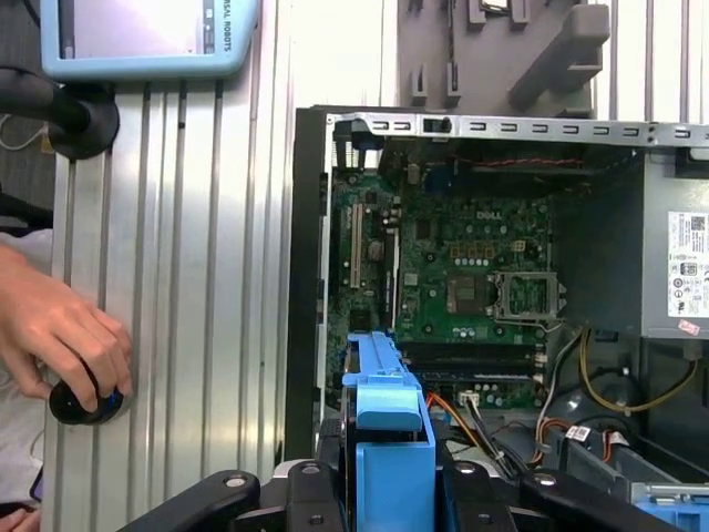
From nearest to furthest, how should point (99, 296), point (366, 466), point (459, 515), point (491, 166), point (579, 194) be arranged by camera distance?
point (459, 515)
point (366, 466)
point (491, 166)
point (579, 194)
point (99, 296)

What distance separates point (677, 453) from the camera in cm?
39.6

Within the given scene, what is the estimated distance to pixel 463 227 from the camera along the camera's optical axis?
18.16 inches

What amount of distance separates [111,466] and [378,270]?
1.179 ft

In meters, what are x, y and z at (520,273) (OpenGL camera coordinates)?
(0.173, -0.002, -0.452)

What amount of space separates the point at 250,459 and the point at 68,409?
18.7 cm

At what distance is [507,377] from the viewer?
450 millimetres

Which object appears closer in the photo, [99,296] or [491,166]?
[491,166]

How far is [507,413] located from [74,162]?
1.791ft

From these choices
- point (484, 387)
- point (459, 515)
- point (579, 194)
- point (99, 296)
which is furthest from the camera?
point (99, 296)

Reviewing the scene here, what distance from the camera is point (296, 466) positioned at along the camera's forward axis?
0.117 meters

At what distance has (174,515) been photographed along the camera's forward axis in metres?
0.093

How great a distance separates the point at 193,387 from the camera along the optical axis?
1.562ft

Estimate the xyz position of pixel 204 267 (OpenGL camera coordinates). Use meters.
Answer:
(-0.161, 0.004, -0.479)

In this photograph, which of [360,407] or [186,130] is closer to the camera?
[360,407]

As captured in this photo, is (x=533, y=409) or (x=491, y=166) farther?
(x=533, y=409)

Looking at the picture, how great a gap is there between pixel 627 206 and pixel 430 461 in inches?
12.27

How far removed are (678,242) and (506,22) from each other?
0.305 metres

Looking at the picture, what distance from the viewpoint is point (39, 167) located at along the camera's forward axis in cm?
131.4

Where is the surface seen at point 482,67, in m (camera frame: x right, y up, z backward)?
(0.143, 0.223, -0.477)

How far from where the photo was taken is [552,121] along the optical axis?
30.7cm

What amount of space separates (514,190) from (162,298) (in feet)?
1.232

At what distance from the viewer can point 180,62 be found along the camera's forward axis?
44.9 centimetres
